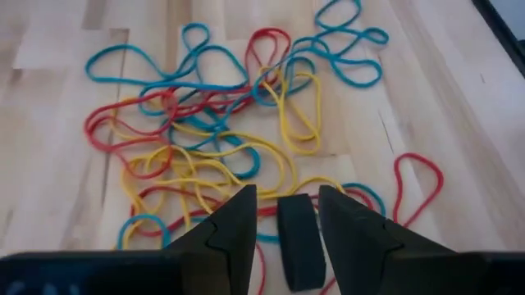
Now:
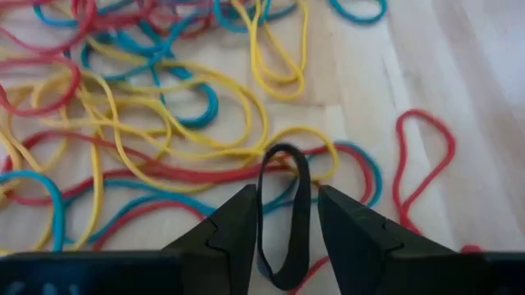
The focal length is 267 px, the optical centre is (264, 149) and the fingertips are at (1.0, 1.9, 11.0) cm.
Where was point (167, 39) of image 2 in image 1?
[223, 118]
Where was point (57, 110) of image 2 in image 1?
[160, 174]
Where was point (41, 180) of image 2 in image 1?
[154, 220]
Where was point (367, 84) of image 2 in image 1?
[369, 136]
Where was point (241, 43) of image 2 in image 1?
[272, 113]
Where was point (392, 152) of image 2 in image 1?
[392, 188]
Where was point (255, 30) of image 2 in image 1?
[282, 103]
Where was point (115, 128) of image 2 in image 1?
[195, 183]
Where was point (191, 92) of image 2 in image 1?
[241, 153]
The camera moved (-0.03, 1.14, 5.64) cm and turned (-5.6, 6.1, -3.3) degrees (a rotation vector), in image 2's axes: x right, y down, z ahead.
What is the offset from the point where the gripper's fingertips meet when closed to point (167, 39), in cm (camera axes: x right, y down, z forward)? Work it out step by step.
In image 1: (223, 118)
Lens distortion: small
With the camera's turn undone = (223, 118) rotated by (5.6, -6.1, 3.3) degrees = (195, 87)
Parallax in y = 87 - 39 = 48 px
Pixels from centre = 87 - 149 = -62 px
Depth = (focal length * move down - pixels from centre * move ahead) / parallax = (267 * 1.14 - (-62) * 5.64) / 48 = (304.38 - (-349.68)) / 48 = 654.06 / 48 = 13.6 cm
Right of the camera = (x - centre x) * depth / focal length = (167 - 264) * 13.6 / 267 = -4.9 cm
Down from the camera = (y - centre y) * depth / focal length = (39 - 149) * 13.6 / 267 = -5.6 cm
Offset = (right, down, depth) - fingertips = (-4.9, -5.6, 13.6) - (1.0, 1.9, 11.0) = (-5.9, -7.5, 2.6) cm
Would closing now pinch that exact spot? no
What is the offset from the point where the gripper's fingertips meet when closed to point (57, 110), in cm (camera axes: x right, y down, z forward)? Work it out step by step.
In image 1: (160, 174)
Lens distortion: small
With the camera's turn undone = (160, 174) rotated by (5.6, -6.1, 3.3) degrees = (126, 141)
Parallax in x = 126 - 57 = 69 px
Pixels from centre = 126 - 264 = -138 px
Depth = (focal length * move right - pixels from centre * move ahead) / parallax = (267 * (-0.03) - (-138) * 5.64) / 69 = (-8.01 - (-778.32)) / 69 = 770.31 / 69 = 11.2 cm
Right of the camera ≈ -8.9 cm
Down from the camera ≈ -1.7 cm
Offset = (right, down, depth) - fingertips = (-8.9, -1.7, 11.2) - (1.0, 1.9, 11.0) = (-9.9, -3.6, 0.2) cm
Would closing now pinch that exact spot? no
